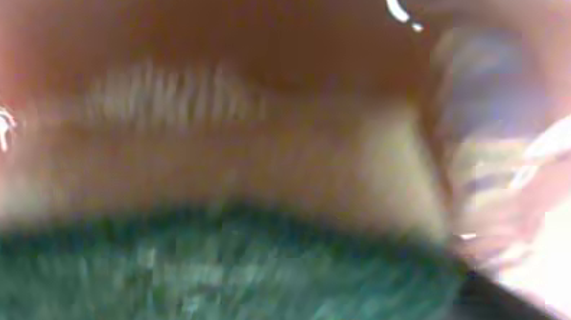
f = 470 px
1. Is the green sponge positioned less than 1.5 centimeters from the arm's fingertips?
No
